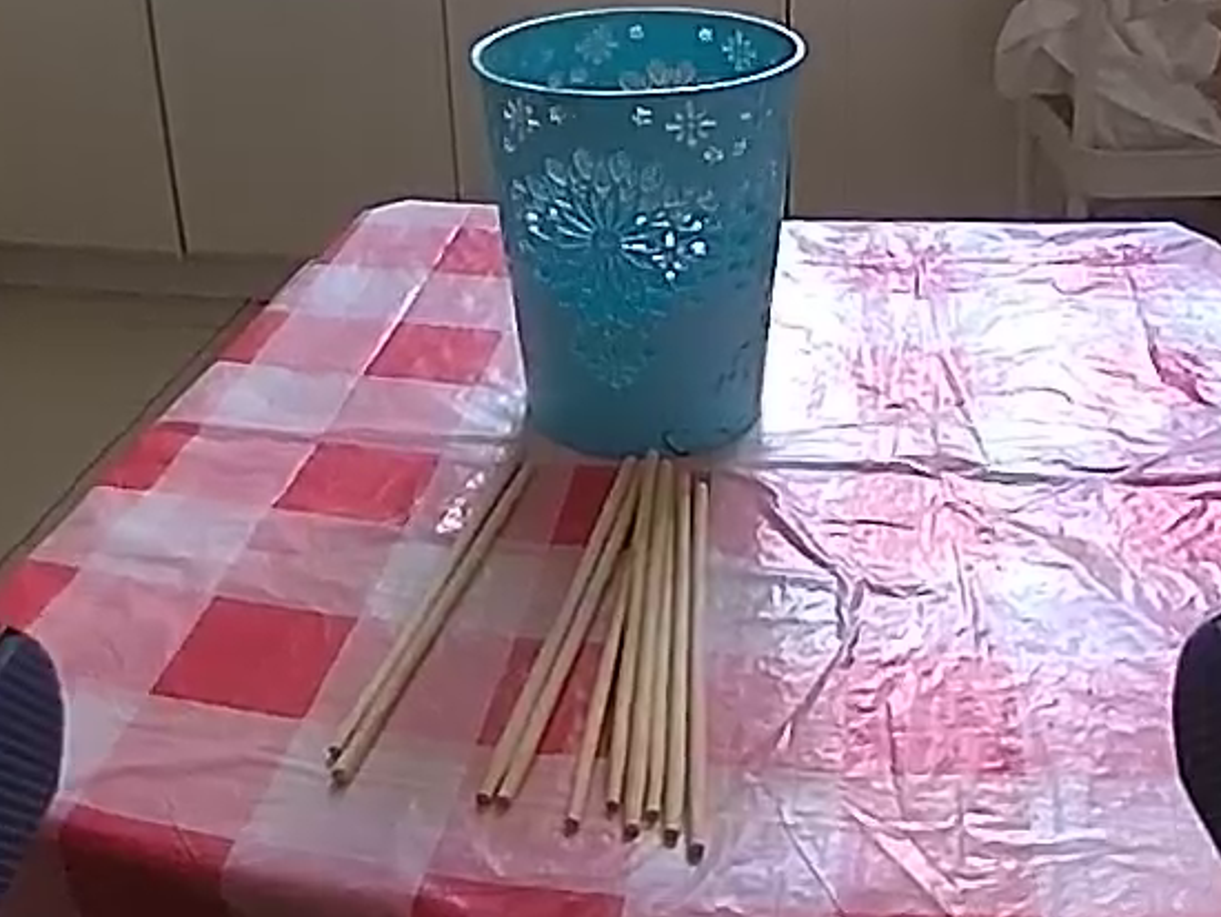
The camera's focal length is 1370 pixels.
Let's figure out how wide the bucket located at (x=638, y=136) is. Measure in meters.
0.106 meters
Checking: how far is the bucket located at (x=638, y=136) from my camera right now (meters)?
0.486 meters
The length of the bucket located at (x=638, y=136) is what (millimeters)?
191 millimeters
